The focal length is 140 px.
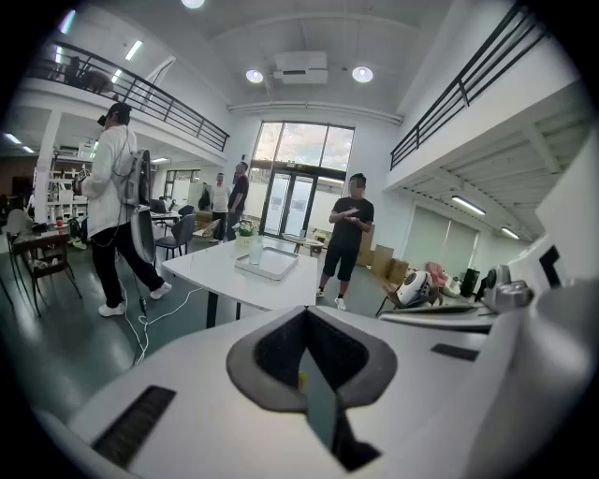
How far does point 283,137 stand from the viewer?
455.8 cm

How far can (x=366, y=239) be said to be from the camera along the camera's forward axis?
13.131 feet

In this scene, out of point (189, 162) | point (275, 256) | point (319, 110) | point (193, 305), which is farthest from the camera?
point (189, 162)

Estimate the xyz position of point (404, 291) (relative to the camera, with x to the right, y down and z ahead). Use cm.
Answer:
(111.4, 56.1, 127.4)

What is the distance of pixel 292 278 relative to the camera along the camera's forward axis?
687mm

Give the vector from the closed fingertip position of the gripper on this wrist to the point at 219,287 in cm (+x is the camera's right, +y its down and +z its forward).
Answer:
(-31.0, 12.6, 35.7)

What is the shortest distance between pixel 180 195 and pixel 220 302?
637.2 centimetres

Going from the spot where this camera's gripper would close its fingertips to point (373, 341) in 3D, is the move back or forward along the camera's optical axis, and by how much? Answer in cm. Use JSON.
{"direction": "back", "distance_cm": 5.5}

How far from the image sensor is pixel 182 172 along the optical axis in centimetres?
487.6

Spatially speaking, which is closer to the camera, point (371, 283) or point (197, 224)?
point (371, 283)

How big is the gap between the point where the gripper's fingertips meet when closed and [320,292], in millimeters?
1920

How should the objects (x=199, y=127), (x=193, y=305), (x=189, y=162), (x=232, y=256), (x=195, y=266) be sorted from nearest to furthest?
(x=195, y=266) < (x=232, y=256) < (x=193, y=305) < (x=199, y=127) < (x=189, y=162)

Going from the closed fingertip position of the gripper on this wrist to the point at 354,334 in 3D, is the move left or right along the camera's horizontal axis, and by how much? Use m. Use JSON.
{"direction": "right", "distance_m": 0.019}

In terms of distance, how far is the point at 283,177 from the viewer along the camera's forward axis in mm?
4712

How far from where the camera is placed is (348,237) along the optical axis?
1625mm

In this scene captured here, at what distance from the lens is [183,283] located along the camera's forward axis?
1.39 metres

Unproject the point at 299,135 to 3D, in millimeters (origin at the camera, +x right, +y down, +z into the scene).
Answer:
(-79, -3794, 4452)

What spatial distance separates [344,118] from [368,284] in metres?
5.32

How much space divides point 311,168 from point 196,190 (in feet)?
14.40

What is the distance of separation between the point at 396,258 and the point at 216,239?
522.4 cm

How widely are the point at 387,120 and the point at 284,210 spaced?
15.369ft

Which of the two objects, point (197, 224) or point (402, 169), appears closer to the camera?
point (402, 169)

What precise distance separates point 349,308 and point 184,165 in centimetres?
753.5

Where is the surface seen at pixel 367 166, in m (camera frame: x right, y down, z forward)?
(2.103, -2.342, 3.969)

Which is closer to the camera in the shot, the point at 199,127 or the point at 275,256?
the point at 275,256

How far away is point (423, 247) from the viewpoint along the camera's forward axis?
12.816ft

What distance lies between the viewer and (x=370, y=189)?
159.13 inches
